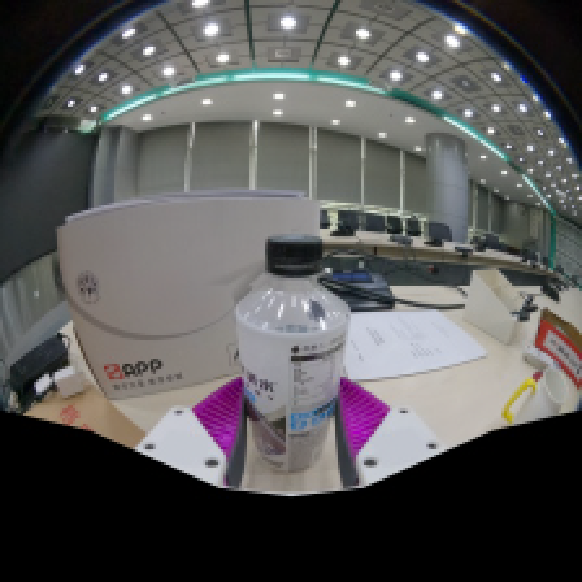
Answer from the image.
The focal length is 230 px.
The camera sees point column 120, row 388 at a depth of 195 millimetres.
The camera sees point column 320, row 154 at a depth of 4618 millimetres.
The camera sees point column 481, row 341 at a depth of 332 millimetres.
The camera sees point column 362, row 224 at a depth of 5038 millimetres.
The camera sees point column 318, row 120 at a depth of 3896 millimetres.
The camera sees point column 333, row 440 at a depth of 187 millimetres.
